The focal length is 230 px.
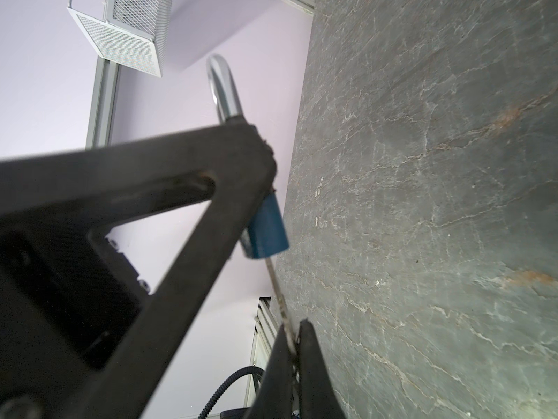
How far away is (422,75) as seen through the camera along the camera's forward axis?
0.730ft

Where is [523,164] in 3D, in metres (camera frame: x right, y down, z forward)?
(0.158, -0.027, 0.140)

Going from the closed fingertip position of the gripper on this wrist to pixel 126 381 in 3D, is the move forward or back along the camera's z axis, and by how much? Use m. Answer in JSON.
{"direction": "back", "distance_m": 0.050}

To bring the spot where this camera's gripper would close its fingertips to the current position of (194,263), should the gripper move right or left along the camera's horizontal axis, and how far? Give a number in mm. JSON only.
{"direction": "left", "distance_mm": 24}

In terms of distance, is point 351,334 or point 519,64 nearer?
point 519,64

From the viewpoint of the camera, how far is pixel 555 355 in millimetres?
121

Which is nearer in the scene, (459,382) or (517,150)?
(517,150)

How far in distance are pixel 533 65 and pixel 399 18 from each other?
0.173 meters

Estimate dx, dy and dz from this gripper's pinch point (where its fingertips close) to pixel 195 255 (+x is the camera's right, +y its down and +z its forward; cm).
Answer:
(-2.4, -3.8, -4.2)

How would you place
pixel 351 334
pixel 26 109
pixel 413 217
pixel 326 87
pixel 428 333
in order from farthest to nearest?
1. pixel 26 109
2. pixel 326 87
3. pixel 351 334
4. pixel 413 217
5. pixel 428 333

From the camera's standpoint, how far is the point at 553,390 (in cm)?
12.1

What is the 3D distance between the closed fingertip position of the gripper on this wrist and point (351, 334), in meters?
0.226

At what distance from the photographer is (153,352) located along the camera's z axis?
1.90 inches

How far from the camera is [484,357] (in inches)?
6.00

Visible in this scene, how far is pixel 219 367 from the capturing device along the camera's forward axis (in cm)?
61.6

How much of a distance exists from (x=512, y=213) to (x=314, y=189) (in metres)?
0.292

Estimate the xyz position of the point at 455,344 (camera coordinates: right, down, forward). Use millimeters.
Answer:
(133, 95, 170)

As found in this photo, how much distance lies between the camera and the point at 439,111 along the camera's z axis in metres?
0.201

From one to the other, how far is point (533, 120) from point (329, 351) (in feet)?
1.026

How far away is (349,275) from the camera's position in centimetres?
29.7

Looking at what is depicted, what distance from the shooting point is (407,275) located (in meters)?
0.217

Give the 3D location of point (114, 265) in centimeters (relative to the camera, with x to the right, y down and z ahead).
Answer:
(-6.2, 2.0, 9.4)

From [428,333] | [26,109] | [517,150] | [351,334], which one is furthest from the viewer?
[26,109]

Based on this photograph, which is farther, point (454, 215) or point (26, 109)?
point (26, 109)

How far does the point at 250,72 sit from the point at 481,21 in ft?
1.553

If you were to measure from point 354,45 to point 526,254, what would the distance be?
0.339 meters
